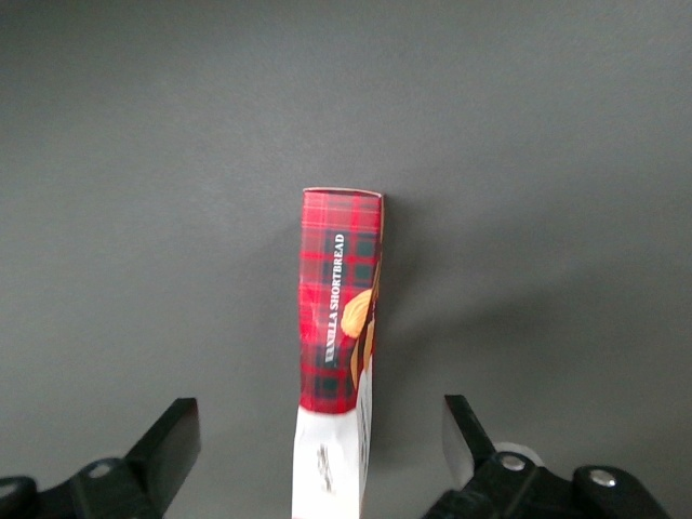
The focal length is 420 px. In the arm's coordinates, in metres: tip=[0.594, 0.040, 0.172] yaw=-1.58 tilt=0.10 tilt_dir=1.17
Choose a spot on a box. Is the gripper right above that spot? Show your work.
Box: pixel (338, 325)
Spot straight below the gripper: (335, 351)
Error right in the picture ~ 0.002 m
Error up in the picture ~ 0.014 m
Picture right, in the arm's axes = (cos(yaw), sin(yaw)) = (cos(-1.58), sin(-1.58)) = (-0.009, -1.000)
Picture up, in the arm's axes = (-sin(yaw), cos(yaw)) = (1.000, -0.009)
Move = error right * picture right + error up * picture up = 0.002 * (-0.009, -1.000) + 0.014 * (1.000, -0.009) = (0.014, -0.002) m
Goal = tip + move = (0.594, 0.040) + (0.014, -0.002) = (0.608, 0.038) m
Distance to move = sqrt(0.014**2 + (-0.002)**2) = 0.014 m
Lined up (within 0.02 m)? 0.014 < 0.02, so yes
